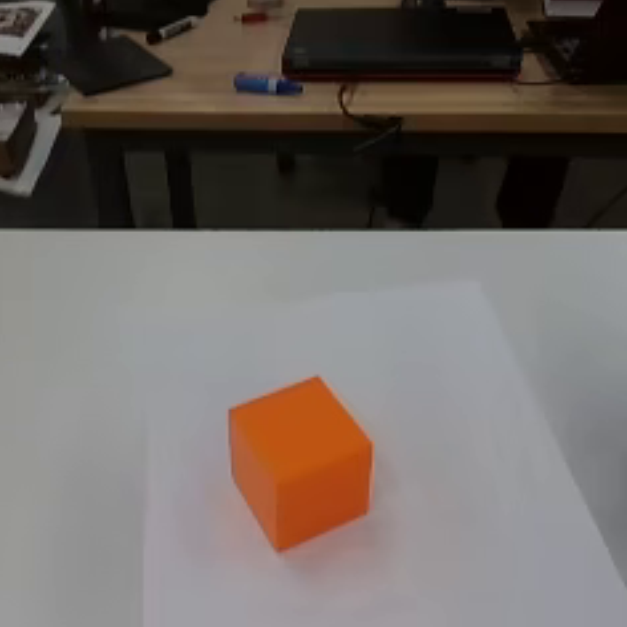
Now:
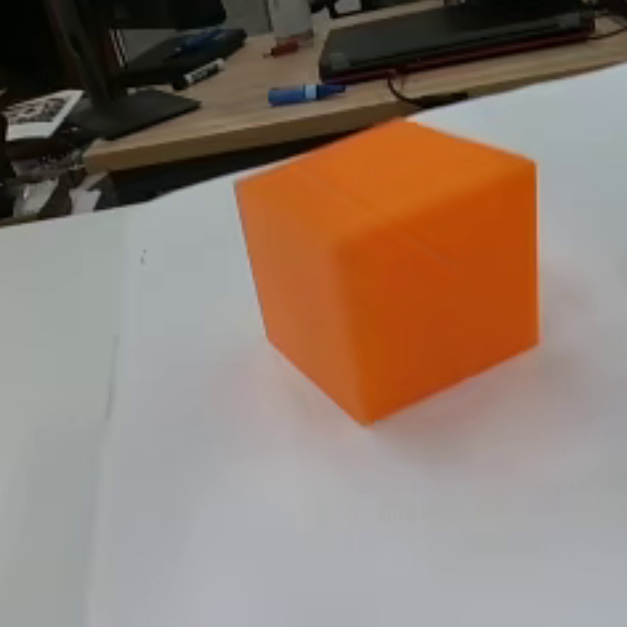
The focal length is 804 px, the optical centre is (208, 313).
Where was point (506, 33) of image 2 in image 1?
[446, 61]
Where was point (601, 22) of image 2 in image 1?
[528, 59]
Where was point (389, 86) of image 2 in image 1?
[339, 98]
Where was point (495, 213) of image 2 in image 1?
[352, 465]
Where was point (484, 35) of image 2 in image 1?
[428, 61]
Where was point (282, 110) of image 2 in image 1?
[246, 98]
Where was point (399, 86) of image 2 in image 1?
[348, 98]
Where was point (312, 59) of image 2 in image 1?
[277, 38]
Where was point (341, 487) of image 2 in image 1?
[262, 586]
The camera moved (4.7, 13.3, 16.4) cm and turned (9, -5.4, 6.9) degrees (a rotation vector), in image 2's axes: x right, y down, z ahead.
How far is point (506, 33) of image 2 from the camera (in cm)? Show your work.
Match in image 1: (446, 61)
Lens distortion: small
Corrected for the turn = (446, 61) rotated by (-9, 5.4, -6.9) degrees = (495, 158)
Shift in y = 158 - 33 = 125 px
Pixels from centre = 158 - 313 = -155 px
Depth = (focal length * move down - pixels from centre * move ahead) / shift = (804 * 13.3 - (-155) * 16.4) / 125 = (10693.2 - (-2542)) / 125 = 13235.2 / 125 = 105.9 cm
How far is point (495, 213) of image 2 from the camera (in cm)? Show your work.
Match in image 1: (352, 465)
Lens distortion: small
Corrected for the turn = (352, 465) rotated by (-9, 5.4, -6.9) degrees = (466, 581)
Shift in y = 581 - 213 = 368 px
Pixels from centre = 581 - 313 = 268 px
Depth = (focal length * move down - pixels from centre * move ahead) / shift = (804 * 13.3 - 268 * 16.4) / 368 = (10693.2 - 4395.2) / 368 = 6298 / 368 = 17.1 cm
